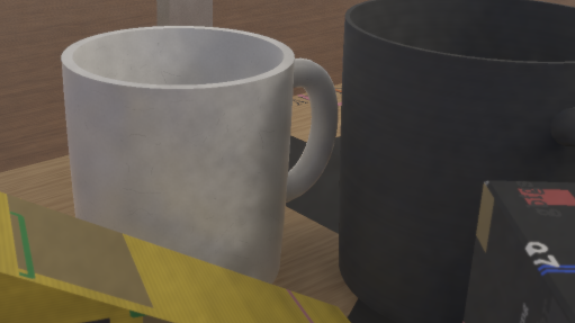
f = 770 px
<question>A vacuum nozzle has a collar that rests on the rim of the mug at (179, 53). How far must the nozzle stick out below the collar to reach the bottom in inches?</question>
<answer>2.8</answer>
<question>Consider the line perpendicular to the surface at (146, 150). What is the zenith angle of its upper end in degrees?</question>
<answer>90</answer>
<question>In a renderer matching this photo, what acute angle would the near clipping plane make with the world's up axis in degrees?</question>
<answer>23</answer>
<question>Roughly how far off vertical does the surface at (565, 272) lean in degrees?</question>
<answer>90</answer>
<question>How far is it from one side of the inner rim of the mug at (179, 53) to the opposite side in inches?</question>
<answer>2.6</answer>
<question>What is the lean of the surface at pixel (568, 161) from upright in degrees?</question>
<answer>2</answer>
